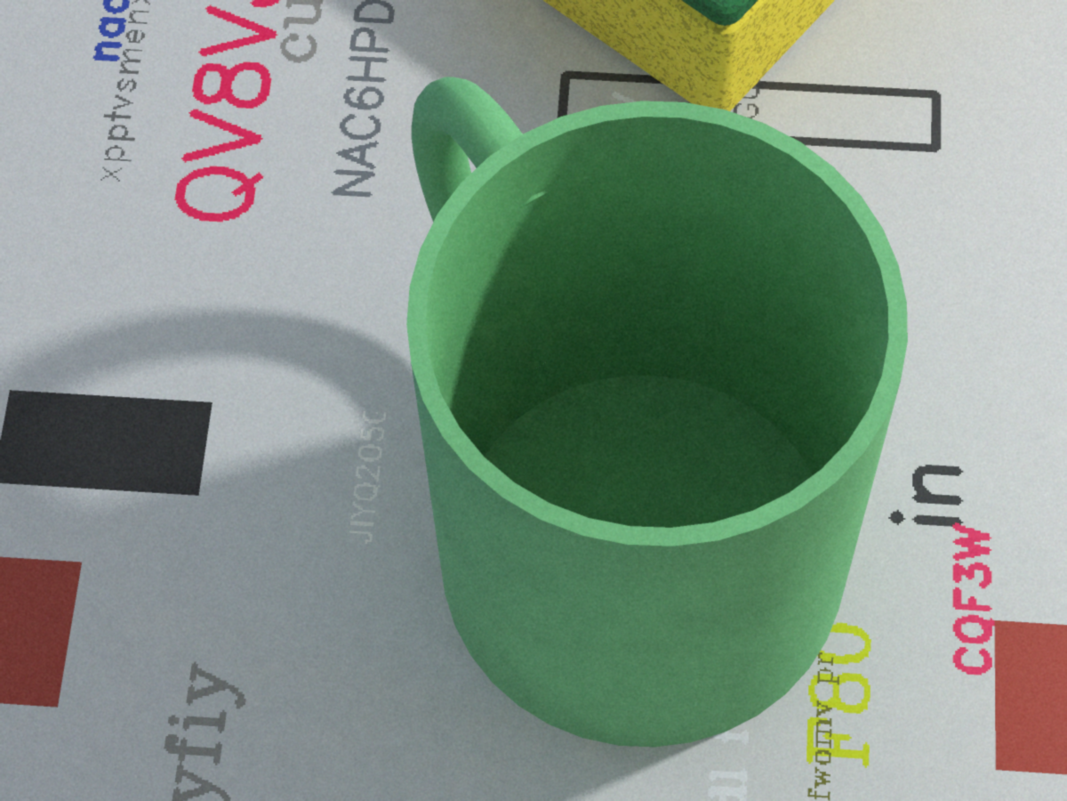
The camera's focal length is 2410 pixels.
For my depth test, please say which of the surface at (626, 327) and the surface at (680, 570) is the farther object. Answer in a sentence.
I'd go with the surface at (626, 327).
What is the depth value of the mug located at (645, 398)? Tell me briefly.
Roughly 481 mm from the viewpoint.
Is the surface at (914, 285) nearer to the camera than the surface at (563, 564), or the other way round? Tell me briefly.
the surface at (563, 564)
What distance is there between the surface at (505, 234) and the mug located at (645, 398)? Tell me briefly.
Somewhere around 79 mm.
The surface at (928, 485) from the surface at (680, 570), distance? Answer in a sentence.
I'd say 117 mm.
